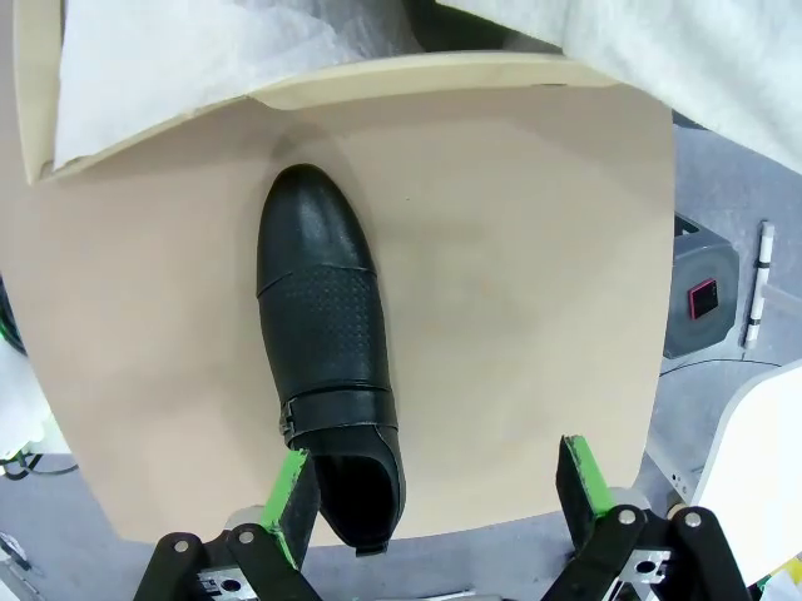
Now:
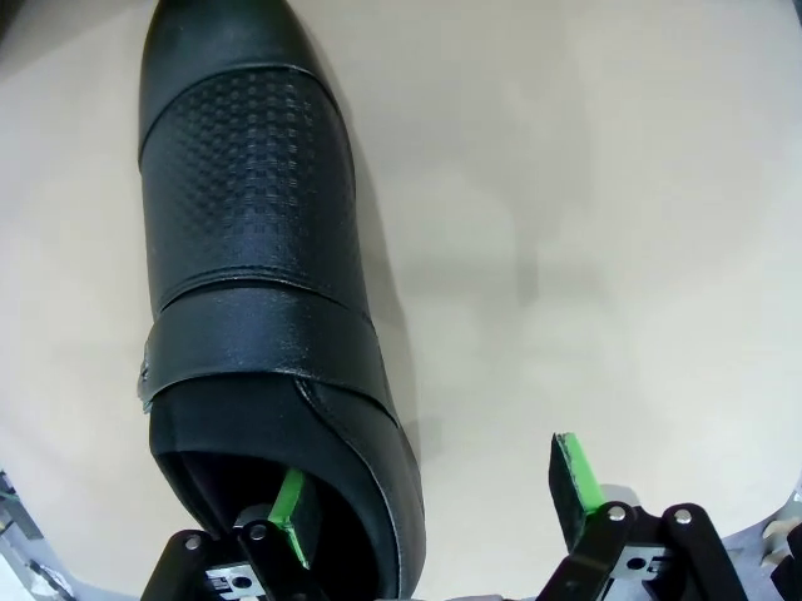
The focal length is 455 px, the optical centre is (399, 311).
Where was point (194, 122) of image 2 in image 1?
[304, 291]
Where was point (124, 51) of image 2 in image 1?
[222, 192]
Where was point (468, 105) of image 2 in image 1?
[440, 271]
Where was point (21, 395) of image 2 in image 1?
[104, 401]
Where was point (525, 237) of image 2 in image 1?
[461, 340]
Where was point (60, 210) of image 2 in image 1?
[164, 288]
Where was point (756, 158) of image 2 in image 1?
[609, 299]
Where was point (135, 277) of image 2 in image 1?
[225, 339]
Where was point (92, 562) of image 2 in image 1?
[137, 520]
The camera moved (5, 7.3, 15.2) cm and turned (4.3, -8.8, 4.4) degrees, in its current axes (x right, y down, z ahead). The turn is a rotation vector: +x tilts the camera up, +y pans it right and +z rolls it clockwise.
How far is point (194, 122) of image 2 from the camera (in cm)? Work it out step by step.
Match in image 1: (304, 291)
Lens distortion: too large to triangulate
Depth by eye ≈ 12.6 cm
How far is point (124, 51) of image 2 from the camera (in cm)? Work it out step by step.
Match in image 1: (222, 192)
Lens distortion: too large to triangulate
Depth by eye ≈ 16.5 cm
